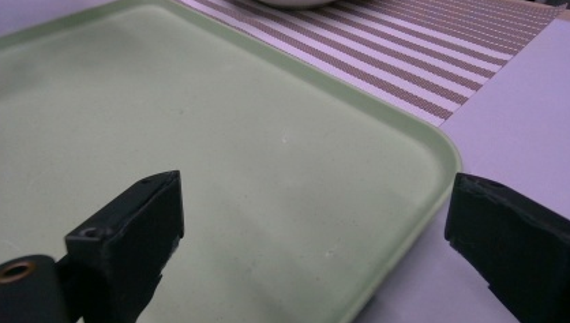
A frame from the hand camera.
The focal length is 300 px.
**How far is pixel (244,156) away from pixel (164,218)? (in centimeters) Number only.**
10.5

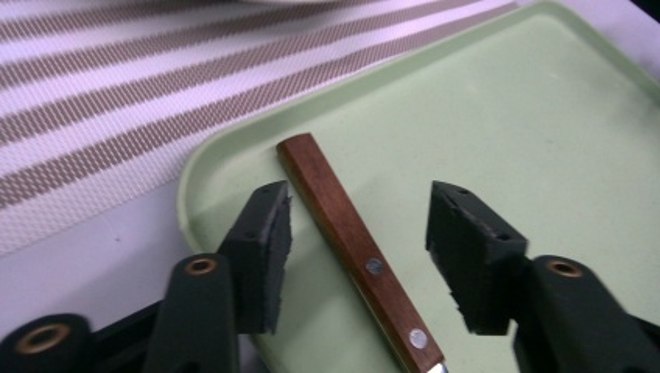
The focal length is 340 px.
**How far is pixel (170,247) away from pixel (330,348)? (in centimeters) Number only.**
6.5

